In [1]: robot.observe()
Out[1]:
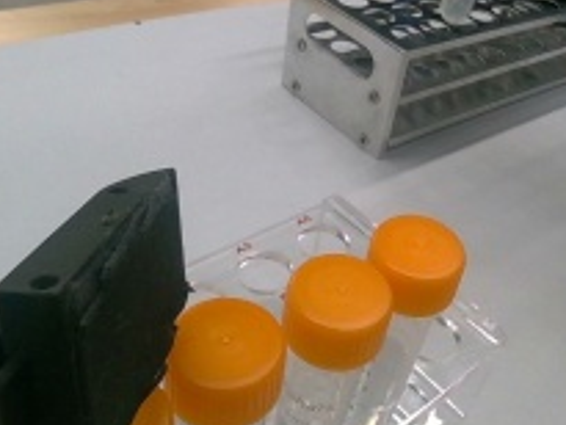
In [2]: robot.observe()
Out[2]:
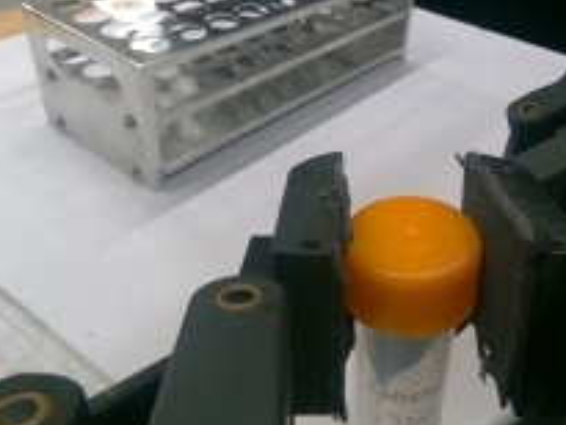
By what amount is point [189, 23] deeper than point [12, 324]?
Roughly 15.6 centimeters
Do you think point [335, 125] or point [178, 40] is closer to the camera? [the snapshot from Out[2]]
Point [178, 40]
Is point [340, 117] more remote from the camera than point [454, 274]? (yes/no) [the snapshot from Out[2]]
Yes
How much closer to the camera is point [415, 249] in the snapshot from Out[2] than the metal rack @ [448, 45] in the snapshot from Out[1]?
24.1 centimeters
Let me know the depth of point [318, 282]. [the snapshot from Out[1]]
Roughly 11.5 centimeters
